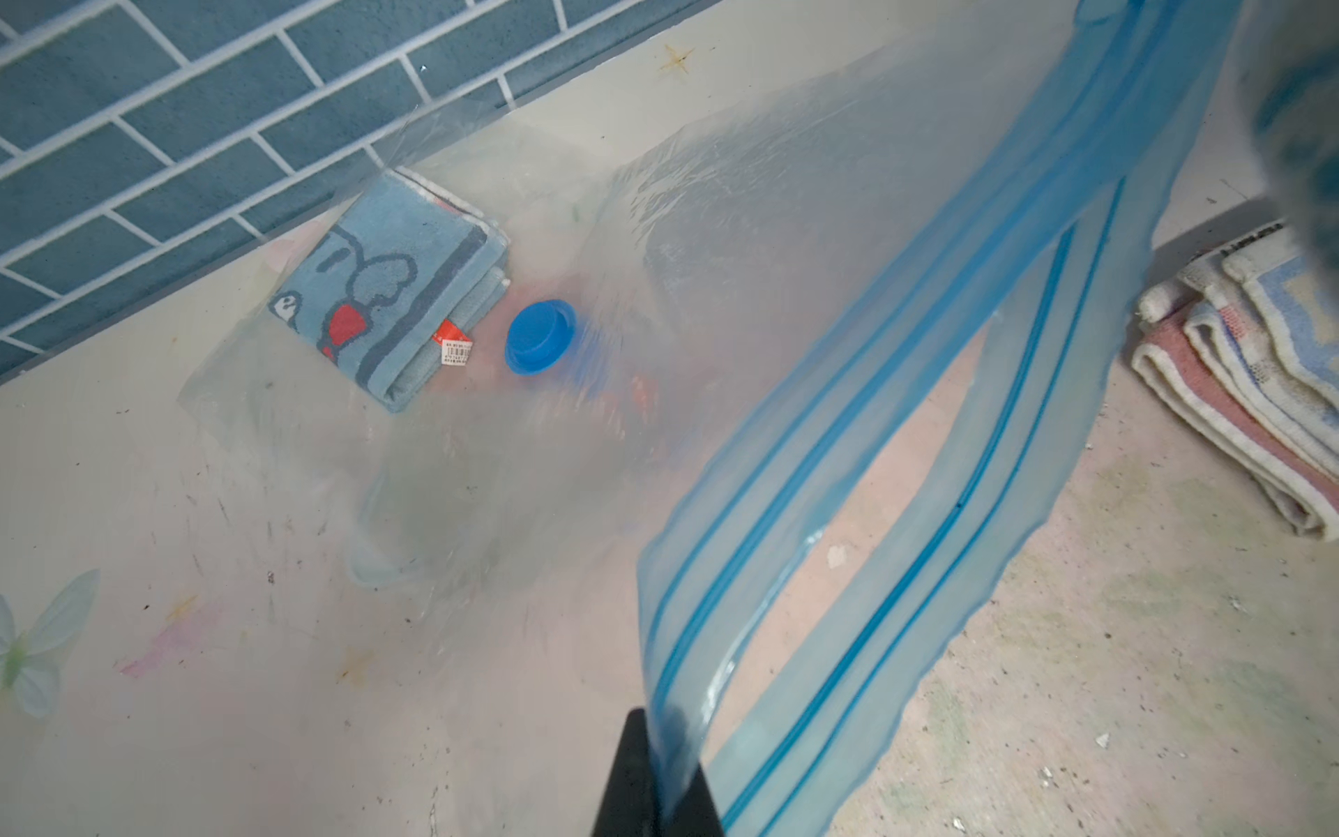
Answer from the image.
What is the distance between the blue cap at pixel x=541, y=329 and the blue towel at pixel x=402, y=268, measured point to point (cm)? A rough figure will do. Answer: approx. 13cm
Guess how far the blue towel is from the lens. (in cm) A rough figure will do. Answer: approx. 35cm
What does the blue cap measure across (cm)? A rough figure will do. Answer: approx. 4cm
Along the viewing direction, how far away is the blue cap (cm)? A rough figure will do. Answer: approx. 31cm
